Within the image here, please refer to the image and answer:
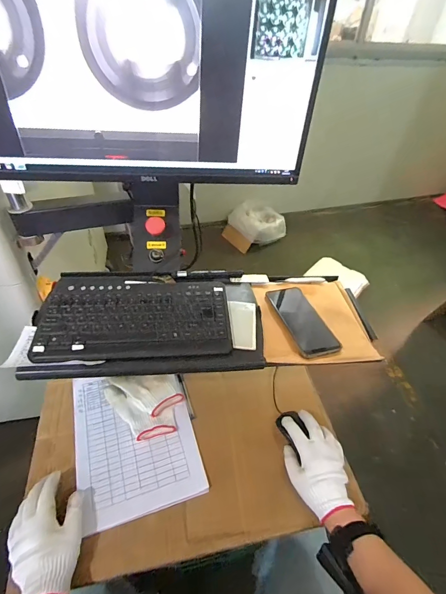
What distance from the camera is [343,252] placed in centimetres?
222.7

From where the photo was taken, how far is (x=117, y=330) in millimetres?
547

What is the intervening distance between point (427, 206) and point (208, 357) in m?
2.31

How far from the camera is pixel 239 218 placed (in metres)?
2.11

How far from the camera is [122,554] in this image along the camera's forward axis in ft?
1.65

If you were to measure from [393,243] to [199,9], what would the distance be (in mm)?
2143

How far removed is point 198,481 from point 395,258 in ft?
6.95

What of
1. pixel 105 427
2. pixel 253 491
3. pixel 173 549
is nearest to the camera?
pixel 173 549

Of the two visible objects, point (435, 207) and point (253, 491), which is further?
point (435, 207)

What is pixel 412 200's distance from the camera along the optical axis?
2189 millimetres

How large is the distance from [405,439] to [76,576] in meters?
1.29

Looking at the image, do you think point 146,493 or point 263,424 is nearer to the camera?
point 146,493

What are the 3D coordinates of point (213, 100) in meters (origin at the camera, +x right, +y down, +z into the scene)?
(-0.015, -0.311, 0.506)

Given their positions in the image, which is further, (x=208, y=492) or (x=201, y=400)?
(x=201, y=400)

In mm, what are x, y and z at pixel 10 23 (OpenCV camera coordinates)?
(-278, -358, 420)

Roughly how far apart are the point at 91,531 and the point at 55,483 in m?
0.09

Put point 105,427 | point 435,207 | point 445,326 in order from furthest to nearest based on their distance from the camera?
point 435,207
point 445,326
point 105,427

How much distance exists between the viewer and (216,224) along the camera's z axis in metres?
2.12

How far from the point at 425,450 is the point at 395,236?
1.43 meters

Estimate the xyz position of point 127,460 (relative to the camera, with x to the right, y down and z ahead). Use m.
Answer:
(-0.172, 0.296, 0.591)

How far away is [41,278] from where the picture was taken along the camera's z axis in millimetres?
878

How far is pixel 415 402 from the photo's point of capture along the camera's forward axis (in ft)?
4.54

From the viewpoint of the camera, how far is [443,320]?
1.60m
